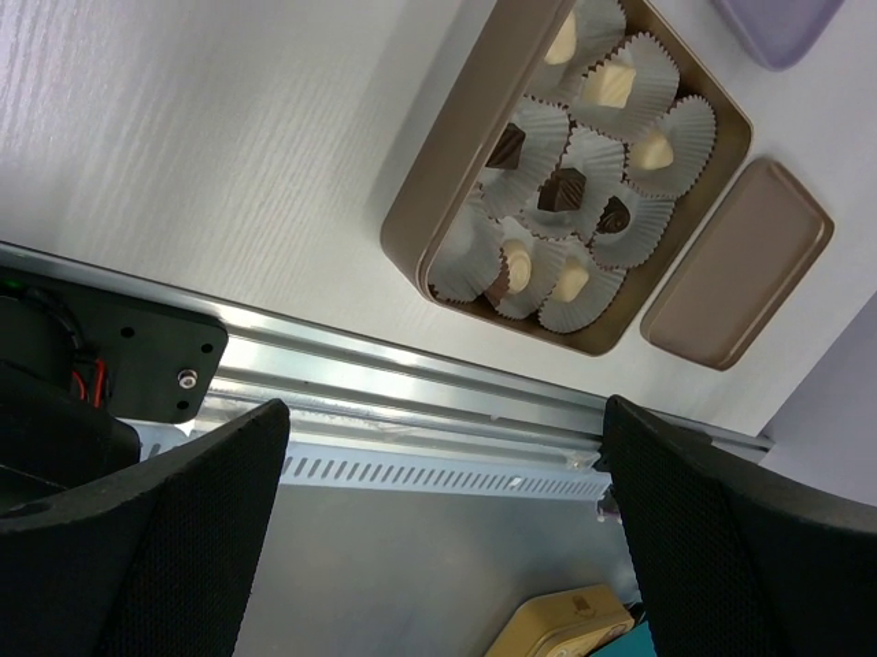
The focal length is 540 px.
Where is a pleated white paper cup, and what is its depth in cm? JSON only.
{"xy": [507, 190], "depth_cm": 32.9}
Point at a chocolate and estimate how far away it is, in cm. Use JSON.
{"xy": [562, 195], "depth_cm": 34.8}
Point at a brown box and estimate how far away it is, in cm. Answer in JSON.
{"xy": [570, 623], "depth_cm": 68.4}
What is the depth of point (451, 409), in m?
0.437
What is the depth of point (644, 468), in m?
0.114
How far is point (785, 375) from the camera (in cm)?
70.8
